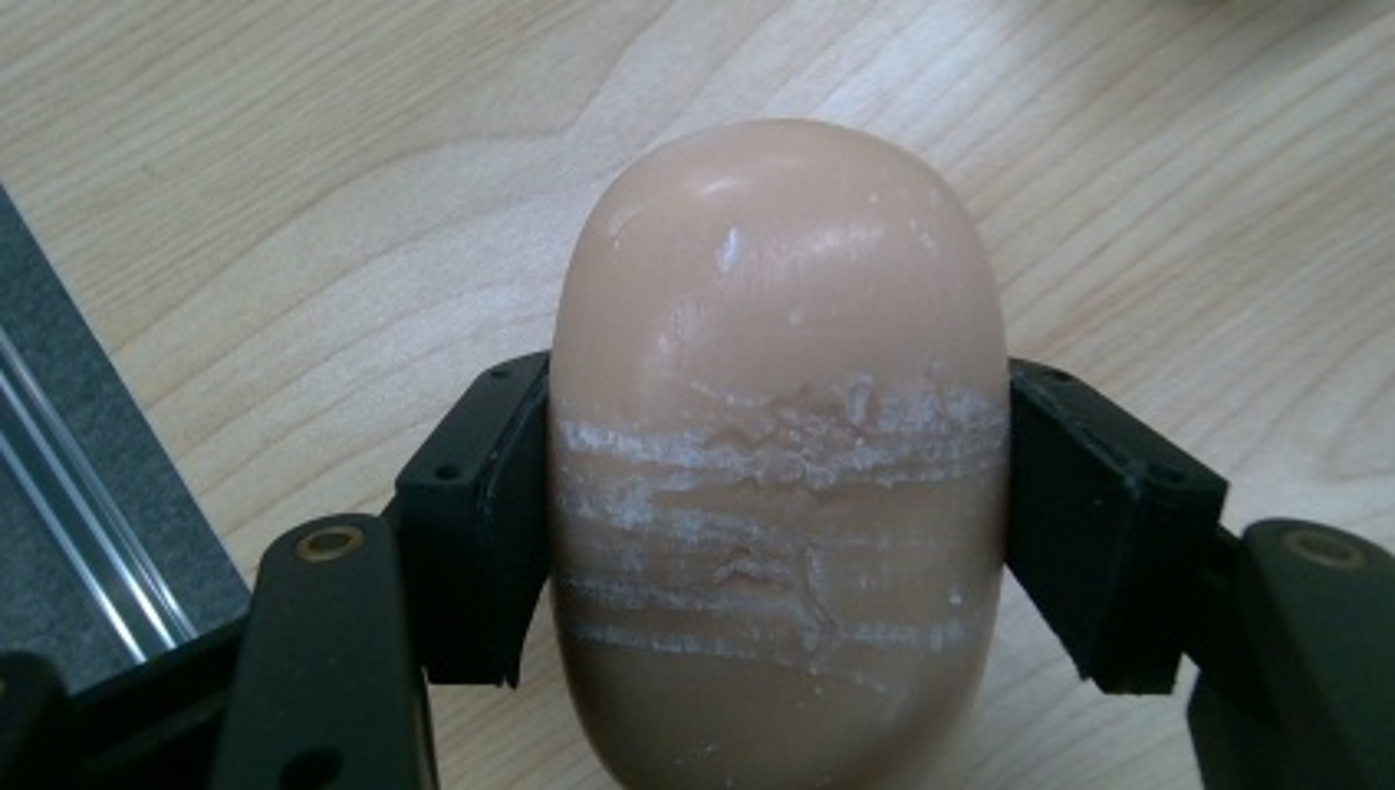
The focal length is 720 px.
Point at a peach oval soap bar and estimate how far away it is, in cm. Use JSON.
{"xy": [778, 419], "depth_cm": 6.9}
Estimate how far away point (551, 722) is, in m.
0.13
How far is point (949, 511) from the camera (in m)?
0.07
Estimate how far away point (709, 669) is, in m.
0.07
